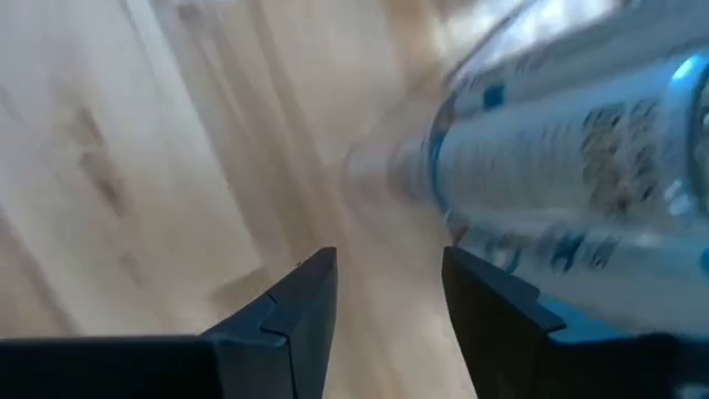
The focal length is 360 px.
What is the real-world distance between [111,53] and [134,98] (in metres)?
0.022

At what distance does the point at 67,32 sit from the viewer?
0.164 metres

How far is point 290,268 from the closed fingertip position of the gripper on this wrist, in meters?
0.115

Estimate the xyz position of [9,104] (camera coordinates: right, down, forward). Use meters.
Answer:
(-0.154, -0.042, 0.156)

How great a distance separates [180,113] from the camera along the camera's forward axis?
184 millimetres

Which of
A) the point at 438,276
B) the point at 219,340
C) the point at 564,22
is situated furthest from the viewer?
the point at 564,22

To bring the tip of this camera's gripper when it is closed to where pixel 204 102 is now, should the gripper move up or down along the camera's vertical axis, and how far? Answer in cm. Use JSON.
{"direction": "up", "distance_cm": 7.0}

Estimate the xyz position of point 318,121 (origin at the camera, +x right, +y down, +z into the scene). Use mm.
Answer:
(-25, -47, 214)

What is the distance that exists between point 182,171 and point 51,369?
164 millimetres

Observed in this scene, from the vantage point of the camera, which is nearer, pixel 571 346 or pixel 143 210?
pixel 571 346

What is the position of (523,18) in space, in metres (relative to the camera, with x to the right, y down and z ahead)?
(0.129, -0.144, 0.282)

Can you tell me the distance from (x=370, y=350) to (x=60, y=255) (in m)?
0.176

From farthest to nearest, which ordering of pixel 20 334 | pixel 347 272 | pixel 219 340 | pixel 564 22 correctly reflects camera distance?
1. pixel 564 22
2. pixel 347 272
3. pixel 20 334
4. pixel 219 340

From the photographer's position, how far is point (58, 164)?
6.42 inches

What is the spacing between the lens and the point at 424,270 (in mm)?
248

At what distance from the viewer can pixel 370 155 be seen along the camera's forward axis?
22.9cm

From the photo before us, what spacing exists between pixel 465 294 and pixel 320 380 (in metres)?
0.040

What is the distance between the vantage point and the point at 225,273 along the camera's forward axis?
7.65 inches

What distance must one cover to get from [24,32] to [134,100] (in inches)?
1.89

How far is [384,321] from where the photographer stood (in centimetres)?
23.6

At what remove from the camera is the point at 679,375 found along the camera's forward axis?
3.6 cm

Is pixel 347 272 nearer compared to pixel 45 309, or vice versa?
pixel 45 309

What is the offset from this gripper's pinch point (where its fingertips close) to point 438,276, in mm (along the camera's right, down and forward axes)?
(44, 36, 144)

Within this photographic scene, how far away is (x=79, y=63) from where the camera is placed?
0.166 metres

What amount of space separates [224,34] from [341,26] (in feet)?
0.229

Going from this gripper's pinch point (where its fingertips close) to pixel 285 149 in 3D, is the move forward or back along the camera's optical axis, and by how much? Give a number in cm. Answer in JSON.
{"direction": "forward", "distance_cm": 9.7}

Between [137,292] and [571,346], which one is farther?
[137,292]
